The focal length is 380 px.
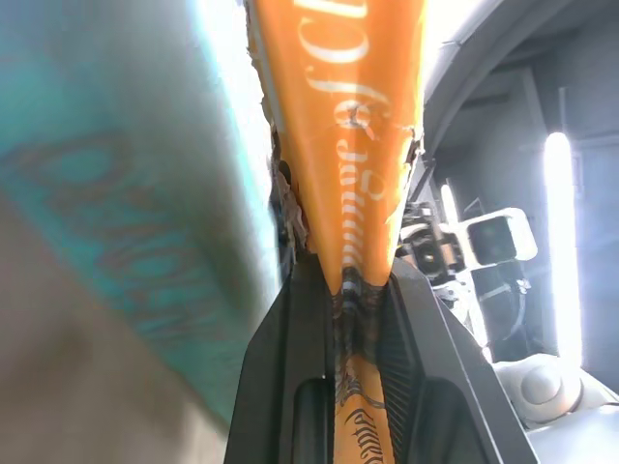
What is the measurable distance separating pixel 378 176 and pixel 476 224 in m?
0.310

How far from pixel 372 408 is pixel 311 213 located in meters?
0.053

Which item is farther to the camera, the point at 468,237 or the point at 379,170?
the point at 468,237

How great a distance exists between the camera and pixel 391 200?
0.063 meters

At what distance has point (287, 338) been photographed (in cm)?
6.5

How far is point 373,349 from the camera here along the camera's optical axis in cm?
8.0

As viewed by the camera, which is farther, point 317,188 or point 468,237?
point 468,237

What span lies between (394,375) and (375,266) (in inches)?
0.82

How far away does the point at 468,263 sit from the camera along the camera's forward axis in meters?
0.344

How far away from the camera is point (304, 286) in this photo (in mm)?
72

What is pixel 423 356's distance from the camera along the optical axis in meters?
0.062

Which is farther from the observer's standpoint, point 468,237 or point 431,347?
point 468,237

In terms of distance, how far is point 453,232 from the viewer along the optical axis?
1.140 ft

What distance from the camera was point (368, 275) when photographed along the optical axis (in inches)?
2.85

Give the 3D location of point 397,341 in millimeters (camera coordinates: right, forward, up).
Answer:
(16, 67, -19)

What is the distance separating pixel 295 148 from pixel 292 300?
0.027 metres

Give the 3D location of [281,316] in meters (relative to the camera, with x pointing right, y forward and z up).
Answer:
(-0.005, 0.069, -0.015)

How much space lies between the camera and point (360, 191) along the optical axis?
6.3 cm

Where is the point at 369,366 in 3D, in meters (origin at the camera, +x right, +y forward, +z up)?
(0.013, 0.083, -0.029)
